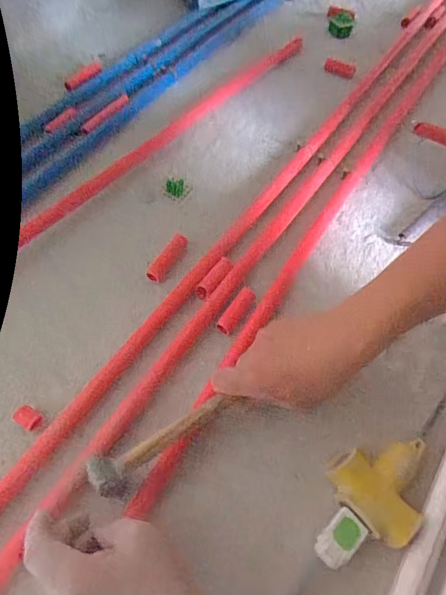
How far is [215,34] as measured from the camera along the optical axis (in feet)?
2.780

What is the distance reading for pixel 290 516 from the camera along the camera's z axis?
0.406 meters

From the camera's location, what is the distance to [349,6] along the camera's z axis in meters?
0.937

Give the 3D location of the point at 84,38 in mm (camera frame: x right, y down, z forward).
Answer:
(-281, -525, 825)

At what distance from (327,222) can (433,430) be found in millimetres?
295

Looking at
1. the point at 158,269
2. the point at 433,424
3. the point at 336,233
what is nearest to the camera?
the point at 433,424

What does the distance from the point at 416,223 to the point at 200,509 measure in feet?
1.497

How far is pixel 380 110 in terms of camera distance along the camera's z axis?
26.28 inches

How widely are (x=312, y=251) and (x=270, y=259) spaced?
6.1cm

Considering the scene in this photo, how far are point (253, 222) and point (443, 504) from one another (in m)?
0.385

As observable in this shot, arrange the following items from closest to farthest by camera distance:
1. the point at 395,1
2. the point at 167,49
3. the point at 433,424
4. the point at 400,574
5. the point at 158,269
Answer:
1. the point at 400,574
2. the point at 433,424
3. the point at 158,269
4. the point at 167,49
5. the point at 395,1

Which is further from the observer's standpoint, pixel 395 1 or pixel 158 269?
pixel 395 1

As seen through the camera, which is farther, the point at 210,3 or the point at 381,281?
the point at 210,3

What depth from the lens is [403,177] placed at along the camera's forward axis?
63.0 cm

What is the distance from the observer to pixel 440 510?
39.4cm

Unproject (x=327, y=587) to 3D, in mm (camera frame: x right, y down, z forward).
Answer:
(96, 266, 374)

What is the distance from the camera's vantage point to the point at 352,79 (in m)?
0.743

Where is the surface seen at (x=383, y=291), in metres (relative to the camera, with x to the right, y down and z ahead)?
(0.146, -0.006, 0.372)

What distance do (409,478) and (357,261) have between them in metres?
0.277

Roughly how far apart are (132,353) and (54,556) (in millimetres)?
202

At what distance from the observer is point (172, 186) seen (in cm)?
57.5

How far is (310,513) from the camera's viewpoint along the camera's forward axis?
0.407 m

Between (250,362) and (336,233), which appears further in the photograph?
(336,233)
